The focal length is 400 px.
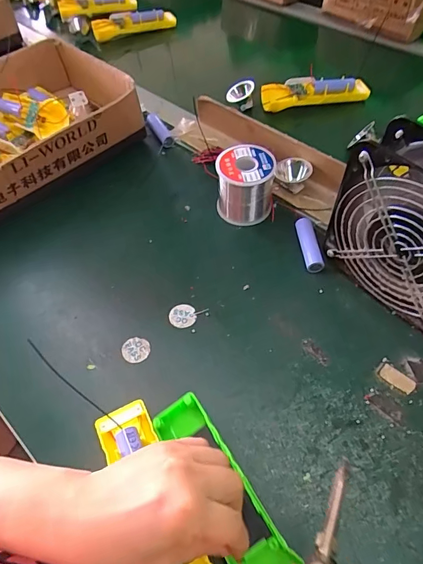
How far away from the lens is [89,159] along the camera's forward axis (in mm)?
530

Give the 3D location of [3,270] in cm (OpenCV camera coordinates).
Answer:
(-24.1, -1.4, 46.5)

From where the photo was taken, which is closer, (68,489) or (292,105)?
(68,489)

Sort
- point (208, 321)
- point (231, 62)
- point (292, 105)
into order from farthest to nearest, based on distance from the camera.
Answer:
point (231, 62) > point (292, 105) > point (208, 321)

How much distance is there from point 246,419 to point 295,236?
21.0cm

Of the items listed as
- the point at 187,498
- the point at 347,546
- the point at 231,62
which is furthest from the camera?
the point at 231,62

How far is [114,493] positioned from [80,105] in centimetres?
47.0

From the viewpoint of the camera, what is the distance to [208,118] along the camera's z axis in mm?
559

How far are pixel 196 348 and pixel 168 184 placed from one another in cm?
23.9

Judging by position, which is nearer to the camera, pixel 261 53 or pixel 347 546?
pixel 347 546

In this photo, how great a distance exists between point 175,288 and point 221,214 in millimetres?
122

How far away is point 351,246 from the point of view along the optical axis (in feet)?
1.27

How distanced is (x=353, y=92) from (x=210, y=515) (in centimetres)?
61.4

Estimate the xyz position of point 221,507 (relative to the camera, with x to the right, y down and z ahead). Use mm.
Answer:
(6, 133, 235)

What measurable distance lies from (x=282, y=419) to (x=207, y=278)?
165 mm

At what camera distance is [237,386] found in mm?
360

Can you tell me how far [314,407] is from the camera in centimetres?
34.6

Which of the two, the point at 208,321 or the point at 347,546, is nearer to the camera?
the point at 347,546

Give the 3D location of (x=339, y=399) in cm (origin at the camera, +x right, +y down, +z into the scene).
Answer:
(11.2, 10.2, 34.9)

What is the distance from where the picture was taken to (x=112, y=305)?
0.42 metres

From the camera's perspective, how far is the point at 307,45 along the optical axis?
35.34 inches

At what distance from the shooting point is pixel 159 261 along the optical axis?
17.60 inches

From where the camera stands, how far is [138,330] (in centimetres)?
40.0
